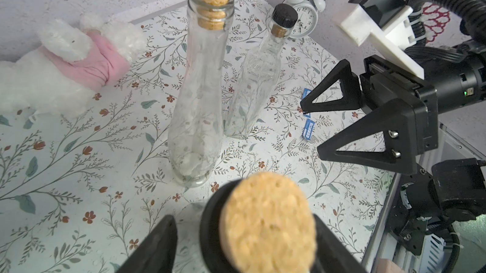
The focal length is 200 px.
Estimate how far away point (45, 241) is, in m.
0.283
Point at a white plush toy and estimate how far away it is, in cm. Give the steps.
Position in the image: (52, 82)
Edges: (54, 20), (57, 114)
Span in the image = √((57 - 54)² + (114 - 20)²) = 94 px
Actual span ≈ 14.6 cm
Depth = focal length × actual span / span in the image = 200 × 14.6 / 94 = 31.1 cm
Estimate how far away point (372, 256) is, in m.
0.373
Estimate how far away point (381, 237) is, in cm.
39.7
